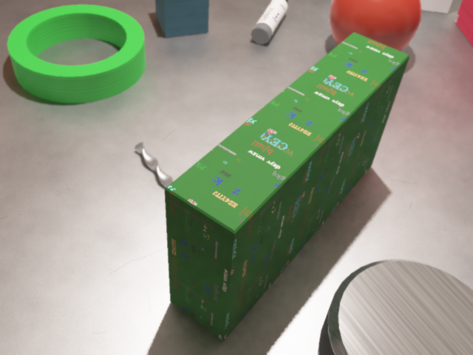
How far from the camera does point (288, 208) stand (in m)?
0.25

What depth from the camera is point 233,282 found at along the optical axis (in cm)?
23.8

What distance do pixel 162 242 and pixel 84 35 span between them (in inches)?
9.07

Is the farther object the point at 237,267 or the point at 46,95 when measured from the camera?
the point at 46,95

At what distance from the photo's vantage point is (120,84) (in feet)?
1.32

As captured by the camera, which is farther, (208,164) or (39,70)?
(39,70)

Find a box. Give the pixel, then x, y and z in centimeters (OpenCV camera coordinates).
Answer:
(276, 182), at (1.7, 0.2, 22.8)

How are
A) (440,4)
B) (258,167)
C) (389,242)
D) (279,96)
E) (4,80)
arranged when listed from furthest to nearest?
(440,4)
(4,80)
(389,242)
(279,96)
(258,167)

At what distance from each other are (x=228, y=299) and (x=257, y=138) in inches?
2.94

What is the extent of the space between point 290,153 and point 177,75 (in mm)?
214

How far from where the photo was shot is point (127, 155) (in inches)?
14.25

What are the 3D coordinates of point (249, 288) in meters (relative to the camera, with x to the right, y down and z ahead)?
(0.006, 0.055, 0.264)

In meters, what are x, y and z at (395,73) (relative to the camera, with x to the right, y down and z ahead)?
(0.089, -0.058, 0.298)

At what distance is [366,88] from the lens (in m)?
0.28

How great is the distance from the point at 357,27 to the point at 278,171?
234mm

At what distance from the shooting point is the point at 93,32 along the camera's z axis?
17.88 inches

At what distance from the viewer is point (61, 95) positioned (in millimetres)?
391

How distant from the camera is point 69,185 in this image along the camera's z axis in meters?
0.34
